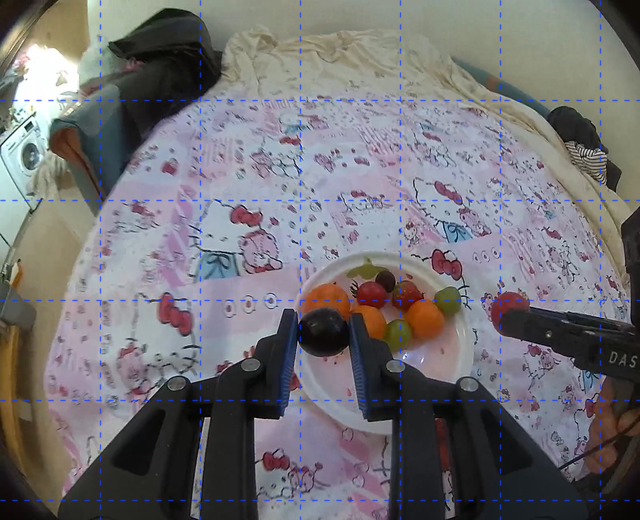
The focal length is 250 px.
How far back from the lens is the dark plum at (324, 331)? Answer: 111 mm
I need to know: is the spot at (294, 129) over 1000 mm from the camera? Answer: no
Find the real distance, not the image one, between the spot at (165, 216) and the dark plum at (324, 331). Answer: 272 mm
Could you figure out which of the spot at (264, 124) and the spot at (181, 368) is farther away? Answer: the spot at (264, 124)
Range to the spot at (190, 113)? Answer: 385 mm
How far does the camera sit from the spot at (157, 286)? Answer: 218 mm
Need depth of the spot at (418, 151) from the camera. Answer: 442 mm
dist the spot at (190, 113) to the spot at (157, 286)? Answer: 374 mm
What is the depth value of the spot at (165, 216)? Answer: 269 mm
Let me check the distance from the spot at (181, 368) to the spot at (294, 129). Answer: 461 mm
